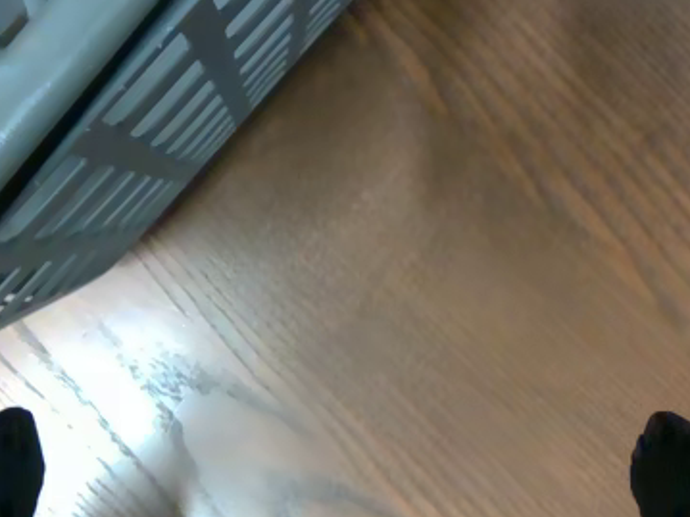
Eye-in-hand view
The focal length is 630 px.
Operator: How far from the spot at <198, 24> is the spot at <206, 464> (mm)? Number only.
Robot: 273
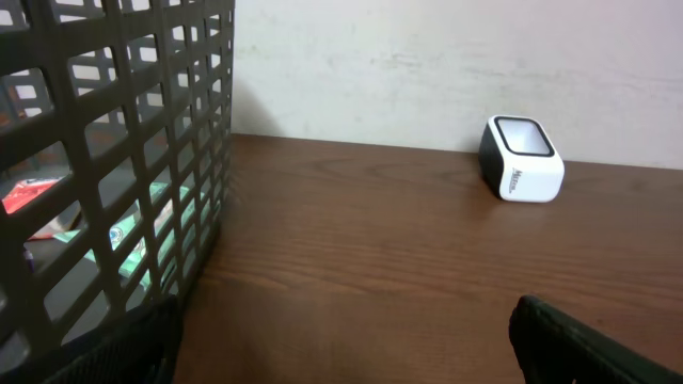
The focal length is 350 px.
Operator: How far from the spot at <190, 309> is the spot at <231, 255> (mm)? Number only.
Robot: 70
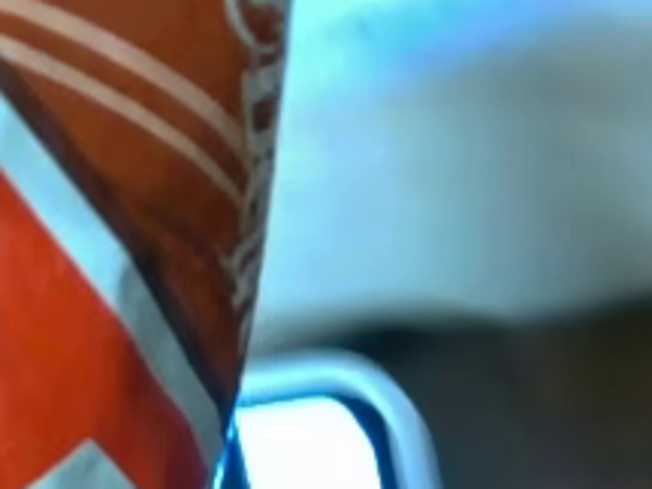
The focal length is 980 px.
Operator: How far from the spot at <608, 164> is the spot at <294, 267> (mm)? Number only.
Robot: 93
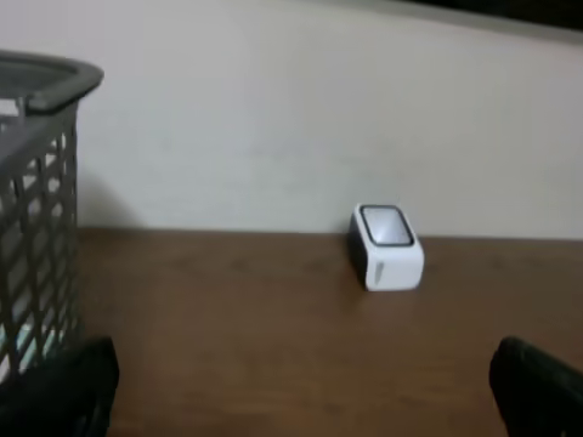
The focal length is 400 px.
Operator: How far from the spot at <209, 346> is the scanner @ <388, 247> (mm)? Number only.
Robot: 276
